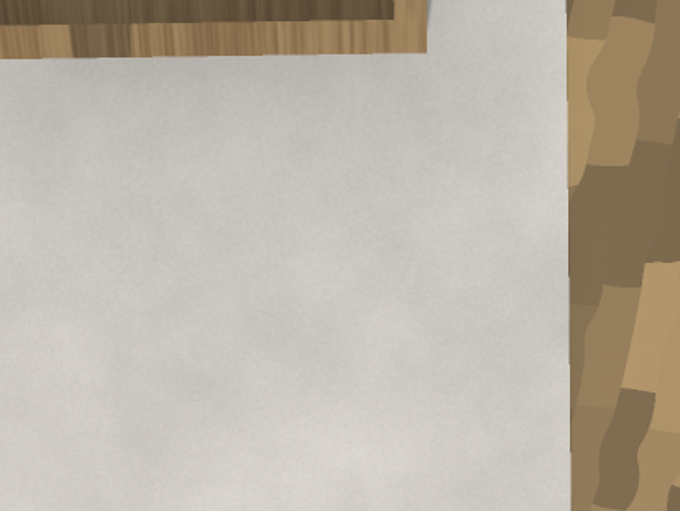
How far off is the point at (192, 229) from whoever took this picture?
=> 197 millimetres from the camera.
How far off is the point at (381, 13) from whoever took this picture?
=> 177 millimetres from the camera.
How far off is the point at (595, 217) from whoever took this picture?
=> 189 millimetres from the camera.
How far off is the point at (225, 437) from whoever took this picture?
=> 210 millimetres from the camera.
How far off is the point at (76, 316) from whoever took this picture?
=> 205 millimetres from the camera.
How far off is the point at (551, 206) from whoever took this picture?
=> 188 millimetres from the camera.
